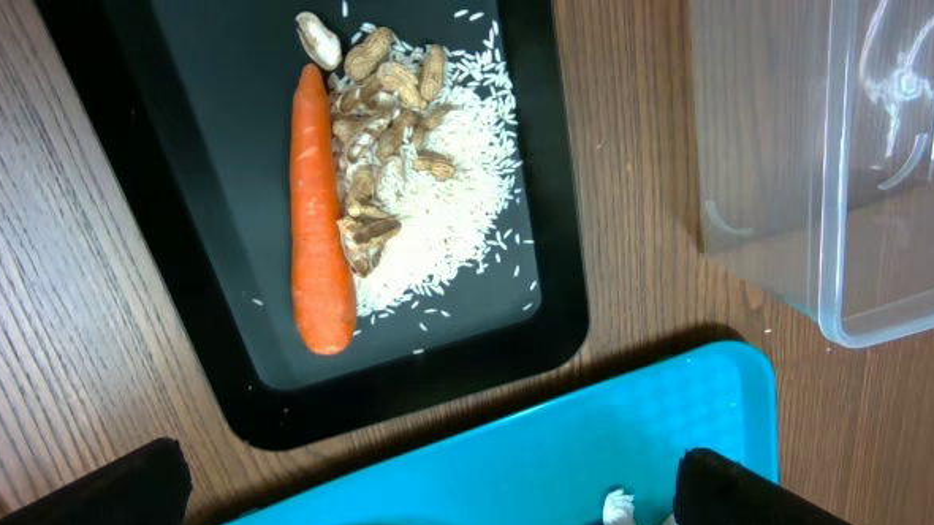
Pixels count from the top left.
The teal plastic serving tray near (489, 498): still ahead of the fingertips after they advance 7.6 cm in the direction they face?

Yes

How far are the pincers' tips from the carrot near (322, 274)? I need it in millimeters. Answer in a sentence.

The distance separating the carrot near (322, 274) from the fingertips is 161 mm.

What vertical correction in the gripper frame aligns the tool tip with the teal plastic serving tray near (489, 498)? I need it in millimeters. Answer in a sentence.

The TCP, moving up or down in the gripper frame to center on the teal plastic serving tray near (489, 498), needs to go 208 mm down.

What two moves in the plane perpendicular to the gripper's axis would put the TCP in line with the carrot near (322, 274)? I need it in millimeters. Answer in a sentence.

To center the carrot near (322, 274) on the tool axis, the gripper moves 52 mm left and 30 mm down.

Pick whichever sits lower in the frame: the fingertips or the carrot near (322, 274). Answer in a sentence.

In the frame, the fingertips appear lower than the carrot near (322, 274).

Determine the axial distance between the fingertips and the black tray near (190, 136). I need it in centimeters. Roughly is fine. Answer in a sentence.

Counting only the direction the gripper points, the black tray near (190, 136) is ahead of the jaw tips by 17 cm.

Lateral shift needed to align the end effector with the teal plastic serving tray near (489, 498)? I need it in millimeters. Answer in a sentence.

I need to move sideways to line up with the teal plastic serving tray near (489, 498), and the move is 38 mm right.

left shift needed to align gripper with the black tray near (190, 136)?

Yes

